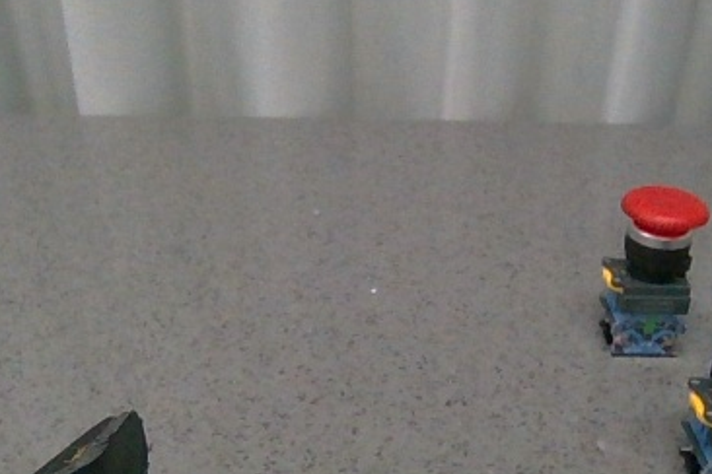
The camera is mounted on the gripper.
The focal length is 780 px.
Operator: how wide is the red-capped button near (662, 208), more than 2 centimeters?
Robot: yes
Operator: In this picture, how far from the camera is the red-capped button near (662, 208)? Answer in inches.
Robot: 13.4 inches or so.
